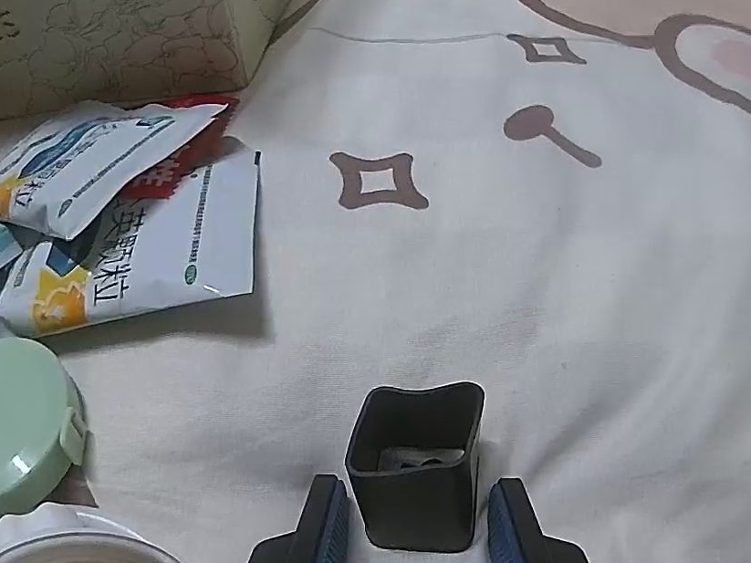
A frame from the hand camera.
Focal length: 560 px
### Give the depth of the small black cup at (412, 450) relative to the camera. (in millimeters)
About 110mm.

### Exceeds 10mm in width: the small black cup at (412, 450)?
Yes.

